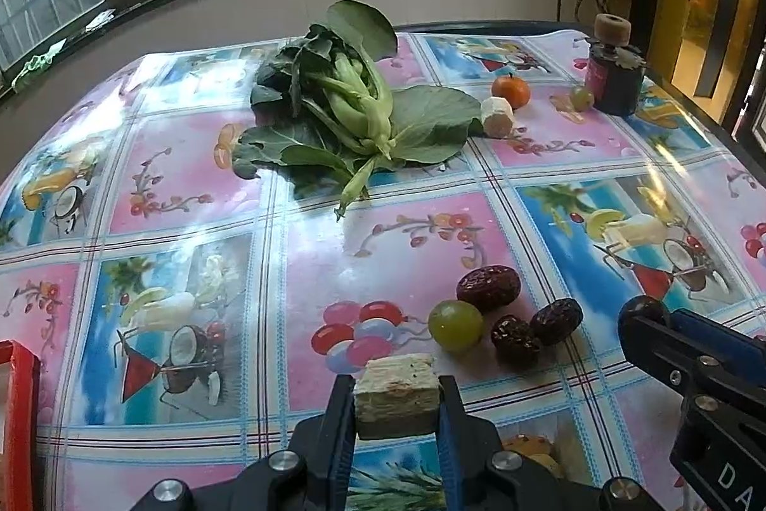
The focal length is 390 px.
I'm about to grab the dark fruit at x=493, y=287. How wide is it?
It measures about 0.019 m.
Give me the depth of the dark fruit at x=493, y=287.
Its depth is about 0.172 m.
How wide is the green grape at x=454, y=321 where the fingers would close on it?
Maybe 0.023 m.
